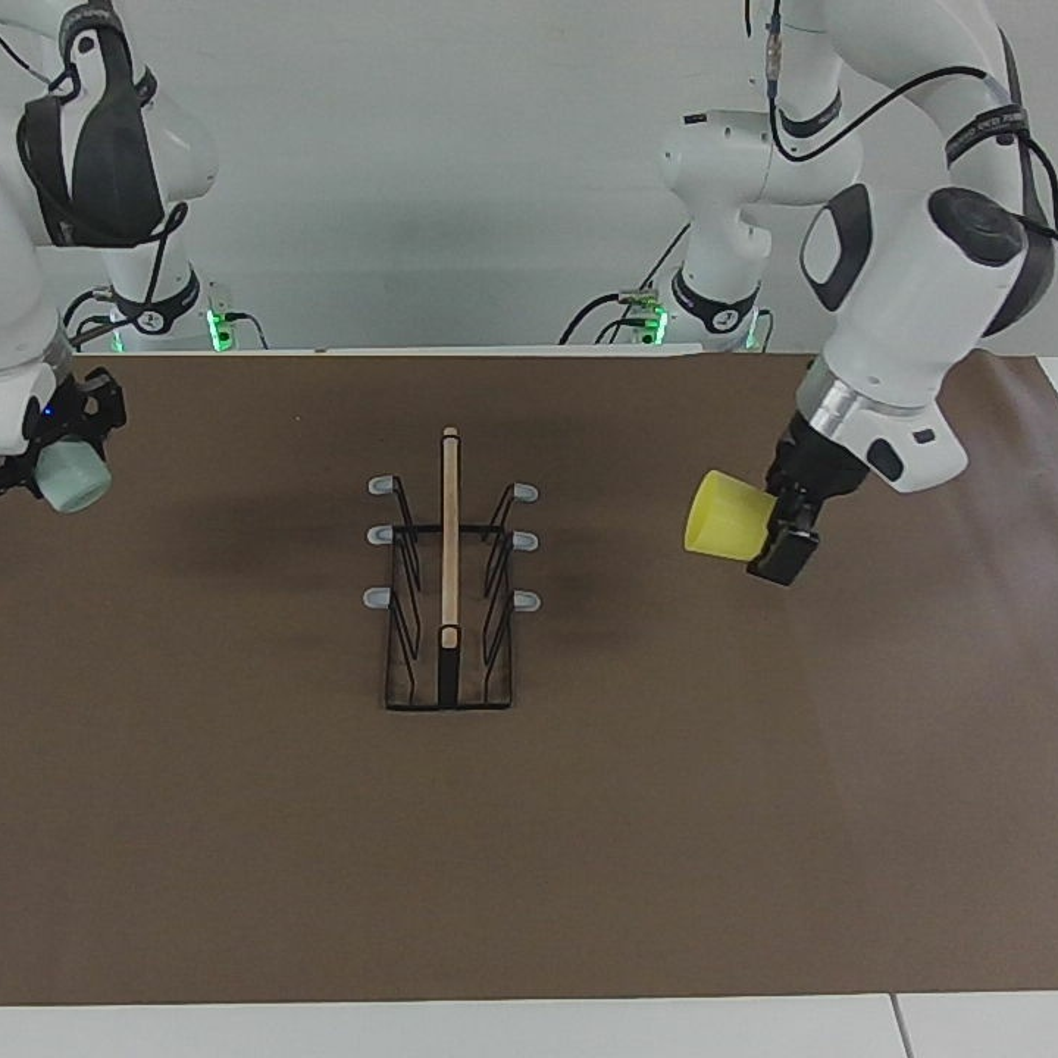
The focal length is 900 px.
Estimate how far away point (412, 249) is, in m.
1.853
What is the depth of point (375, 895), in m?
0.835
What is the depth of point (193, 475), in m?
1.114
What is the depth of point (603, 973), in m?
0.795
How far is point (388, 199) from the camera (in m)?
1.758
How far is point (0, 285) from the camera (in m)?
0.576
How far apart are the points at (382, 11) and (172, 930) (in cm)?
138.6
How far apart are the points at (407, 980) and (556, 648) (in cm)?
36.5
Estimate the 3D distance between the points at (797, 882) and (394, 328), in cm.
148.9
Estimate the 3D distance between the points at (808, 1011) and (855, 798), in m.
0.208
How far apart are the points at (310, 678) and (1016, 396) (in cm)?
100.7
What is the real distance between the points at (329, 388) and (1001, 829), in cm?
90.7
